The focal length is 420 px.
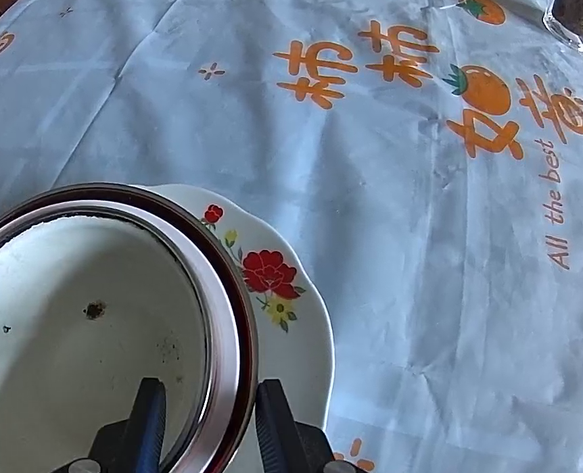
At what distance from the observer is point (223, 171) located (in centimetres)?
25.0

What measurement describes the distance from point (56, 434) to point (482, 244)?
9.34 inches

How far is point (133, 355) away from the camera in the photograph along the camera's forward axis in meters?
0.154

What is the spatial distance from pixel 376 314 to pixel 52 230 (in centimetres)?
15.5

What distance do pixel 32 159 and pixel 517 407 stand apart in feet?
1.178

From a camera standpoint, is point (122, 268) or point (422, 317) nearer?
point (122, 268)

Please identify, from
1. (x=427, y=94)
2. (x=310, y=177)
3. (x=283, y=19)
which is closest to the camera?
(x=310, y=177)

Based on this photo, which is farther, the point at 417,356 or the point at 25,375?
the point at 417,356

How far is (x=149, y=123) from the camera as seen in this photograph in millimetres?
275

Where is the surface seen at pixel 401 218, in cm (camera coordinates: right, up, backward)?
(6.3, 1.1, -23.3)

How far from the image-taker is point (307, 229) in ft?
0.754

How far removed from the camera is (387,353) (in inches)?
7.74

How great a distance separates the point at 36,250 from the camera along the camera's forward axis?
0.449 feet

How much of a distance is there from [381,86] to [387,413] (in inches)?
8.56

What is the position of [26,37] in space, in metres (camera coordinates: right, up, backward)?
(-0.284, 0.241, -0.364)

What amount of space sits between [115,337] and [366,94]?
22.8 centimetres

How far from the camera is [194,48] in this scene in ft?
1.034

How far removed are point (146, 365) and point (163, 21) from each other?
1.067 feet

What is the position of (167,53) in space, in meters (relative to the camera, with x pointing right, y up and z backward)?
(-0.097, 0.157, -0.315)

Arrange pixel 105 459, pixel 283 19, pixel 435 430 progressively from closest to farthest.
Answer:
pixel 105 459
pixel 435 430
pixel 283 19

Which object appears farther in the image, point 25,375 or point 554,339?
point 554,339

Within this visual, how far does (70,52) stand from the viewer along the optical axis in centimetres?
33.3

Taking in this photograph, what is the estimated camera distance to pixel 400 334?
0.201m
